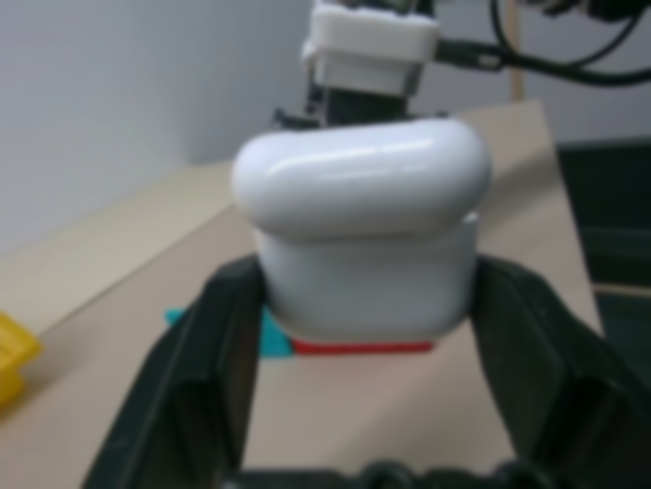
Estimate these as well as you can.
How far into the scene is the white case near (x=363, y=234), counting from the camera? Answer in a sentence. It's 7.9 cm away.
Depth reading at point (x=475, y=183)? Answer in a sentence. I'd say 7.3 cm.
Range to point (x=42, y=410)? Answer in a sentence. It's roughly 23.4 cm from the lens.
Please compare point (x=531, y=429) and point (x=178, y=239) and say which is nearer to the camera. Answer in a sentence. Point (x=531, y=429) is nearer the lens.
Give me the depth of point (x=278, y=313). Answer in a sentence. Point (x=278, y=313) sits about 9.0 cm away.
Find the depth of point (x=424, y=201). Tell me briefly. 7.3 cm.
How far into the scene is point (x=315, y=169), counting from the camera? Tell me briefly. Estimated at 7.4 cm.
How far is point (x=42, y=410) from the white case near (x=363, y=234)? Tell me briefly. Somewhere around 25.5 cm.
